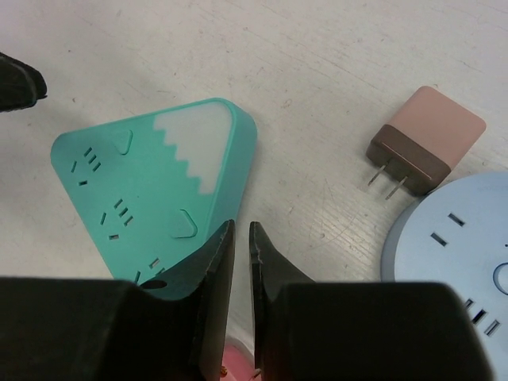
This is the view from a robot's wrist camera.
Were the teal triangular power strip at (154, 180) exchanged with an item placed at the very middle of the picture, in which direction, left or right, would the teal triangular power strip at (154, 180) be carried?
right
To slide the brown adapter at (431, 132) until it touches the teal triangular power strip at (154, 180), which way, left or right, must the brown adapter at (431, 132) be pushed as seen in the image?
left
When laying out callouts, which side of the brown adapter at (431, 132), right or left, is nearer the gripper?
left
